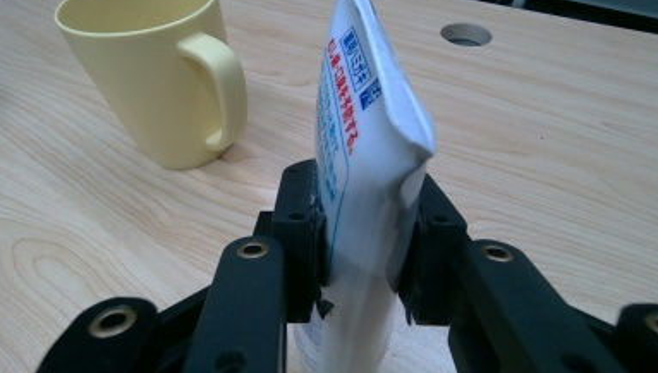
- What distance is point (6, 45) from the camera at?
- 0.376 m.
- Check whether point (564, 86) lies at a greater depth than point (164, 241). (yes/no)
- Yes.
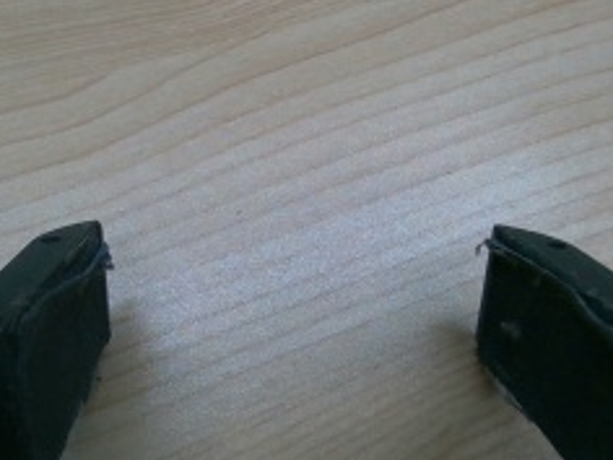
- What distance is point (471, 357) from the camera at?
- 0.116 m.
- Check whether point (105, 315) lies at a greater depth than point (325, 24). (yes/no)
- No.
